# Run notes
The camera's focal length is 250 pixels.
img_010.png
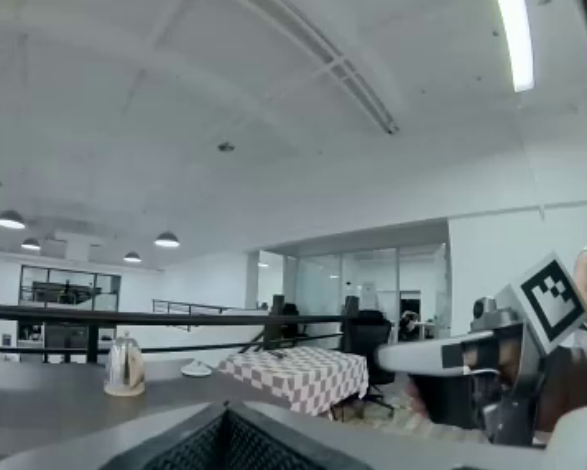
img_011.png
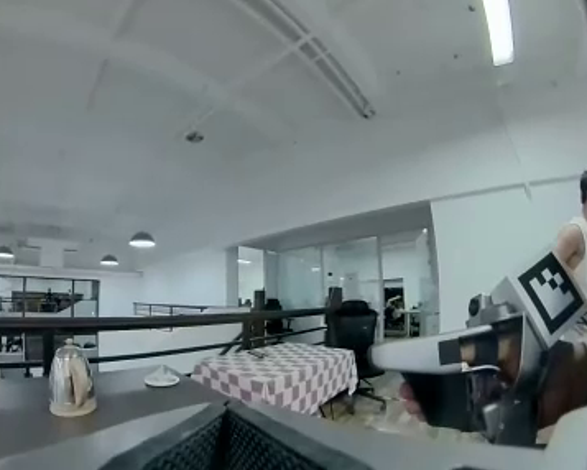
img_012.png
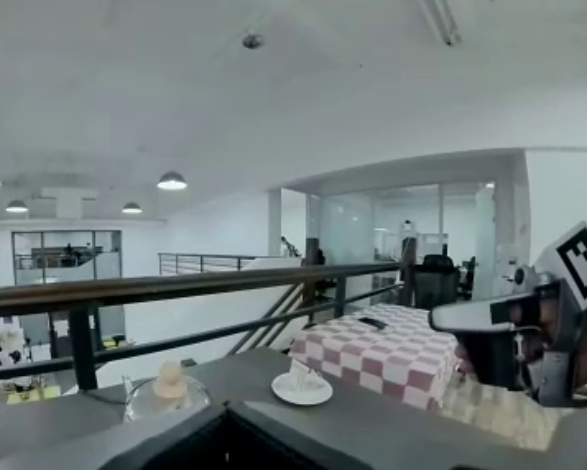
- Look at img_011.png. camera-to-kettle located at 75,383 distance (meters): 0.5
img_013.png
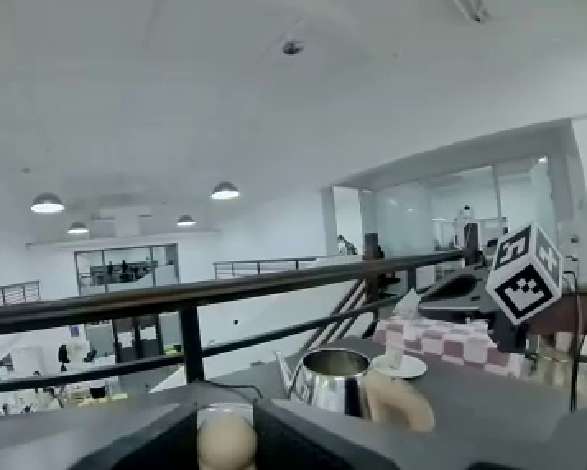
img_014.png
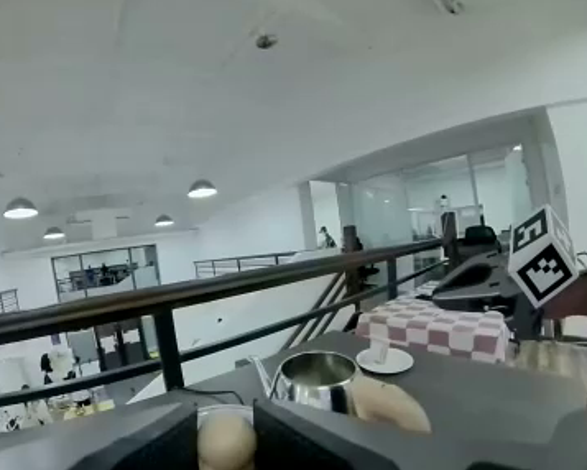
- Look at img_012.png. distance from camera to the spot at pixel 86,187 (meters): 4.7
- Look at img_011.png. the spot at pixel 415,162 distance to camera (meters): 3.0
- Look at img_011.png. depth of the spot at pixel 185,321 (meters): 1.4
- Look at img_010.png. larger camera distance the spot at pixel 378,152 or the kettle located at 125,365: spot at pixel 378,152
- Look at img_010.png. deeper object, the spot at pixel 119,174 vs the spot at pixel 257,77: spot at pixel 119,174
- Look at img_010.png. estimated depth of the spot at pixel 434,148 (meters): 3.1
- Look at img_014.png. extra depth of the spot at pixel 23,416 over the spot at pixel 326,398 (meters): 1.8
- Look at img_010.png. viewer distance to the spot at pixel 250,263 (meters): 5.2
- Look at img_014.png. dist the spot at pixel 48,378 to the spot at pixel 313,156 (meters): 8.1
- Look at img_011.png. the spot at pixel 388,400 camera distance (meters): 2.5
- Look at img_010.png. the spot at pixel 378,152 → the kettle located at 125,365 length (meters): 3.8
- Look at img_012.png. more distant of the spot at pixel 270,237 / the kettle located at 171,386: spot at pixel 270,237
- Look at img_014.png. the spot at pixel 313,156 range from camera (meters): 4.0
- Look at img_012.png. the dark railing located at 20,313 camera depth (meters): 0.4
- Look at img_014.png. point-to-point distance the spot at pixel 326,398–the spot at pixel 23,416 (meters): 6.1
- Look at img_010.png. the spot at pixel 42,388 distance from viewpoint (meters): 0.5
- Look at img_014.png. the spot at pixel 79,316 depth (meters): 0.4
